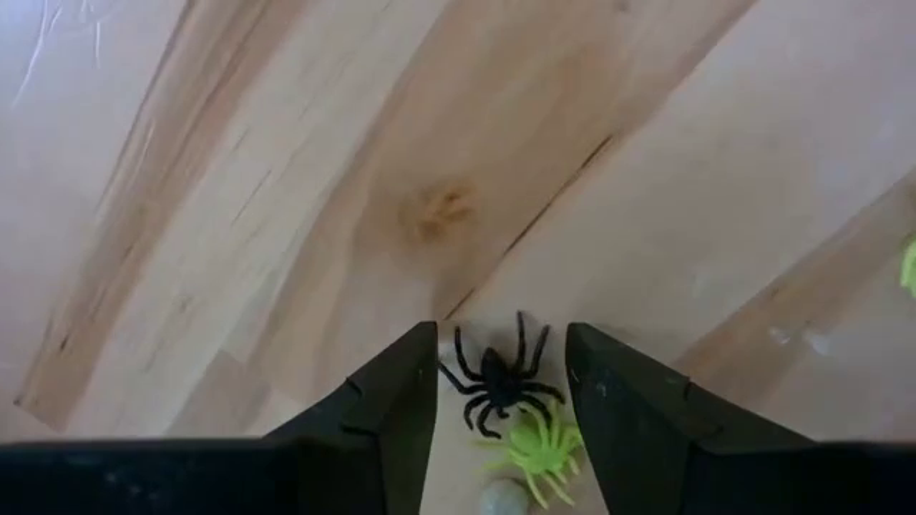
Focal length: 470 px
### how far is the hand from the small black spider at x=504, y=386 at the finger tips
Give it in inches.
The gap between the jaw tips and the small black spider at x=504, y=386 is about 0.5 in.

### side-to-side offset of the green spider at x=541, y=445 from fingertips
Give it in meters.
The arm's lateral step to align the jaws with the green spider at x=541, y=445 is 0.010 m to the right.

